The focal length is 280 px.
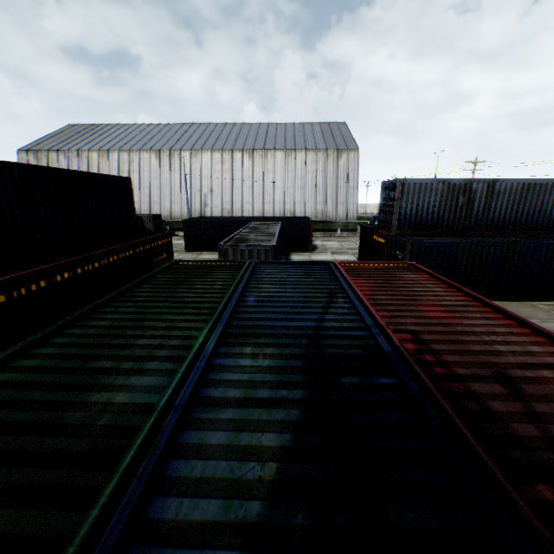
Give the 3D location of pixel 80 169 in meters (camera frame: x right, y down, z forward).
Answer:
(-27.60, -15.17, 39.00)

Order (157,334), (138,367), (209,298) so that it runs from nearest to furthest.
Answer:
1. (138,367)
2. (157,334)
3. (209,298)

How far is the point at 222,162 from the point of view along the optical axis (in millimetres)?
38281

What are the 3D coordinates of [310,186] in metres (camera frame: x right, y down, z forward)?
(4.58, -12.43, 38.06)

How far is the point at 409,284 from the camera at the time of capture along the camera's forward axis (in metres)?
7.02

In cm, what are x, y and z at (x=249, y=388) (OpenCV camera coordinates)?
(-31, 127, 317)

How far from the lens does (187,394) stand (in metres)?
2.88

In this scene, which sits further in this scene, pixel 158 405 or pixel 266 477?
pixel 158 405

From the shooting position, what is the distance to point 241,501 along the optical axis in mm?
1969

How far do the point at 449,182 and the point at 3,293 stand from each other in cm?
1879

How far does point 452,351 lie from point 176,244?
30448mm

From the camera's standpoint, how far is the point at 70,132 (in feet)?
147

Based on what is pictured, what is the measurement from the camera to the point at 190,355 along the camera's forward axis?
11.8 ft

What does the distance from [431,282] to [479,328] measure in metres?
2.67

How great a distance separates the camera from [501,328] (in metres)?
4.60

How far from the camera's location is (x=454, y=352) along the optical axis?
3914 mm

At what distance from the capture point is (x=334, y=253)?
85.6 ft

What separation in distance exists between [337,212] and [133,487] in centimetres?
3873

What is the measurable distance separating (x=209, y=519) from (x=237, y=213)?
3850 cm

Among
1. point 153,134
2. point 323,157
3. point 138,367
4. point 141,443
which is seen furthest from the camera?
point 153,134

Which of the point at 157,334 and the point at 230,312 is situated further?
the point at 230,312

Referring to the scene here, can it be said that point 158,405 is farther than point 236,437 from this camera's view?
Yes

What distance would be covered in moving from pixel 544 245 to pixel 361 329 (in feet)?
47.0
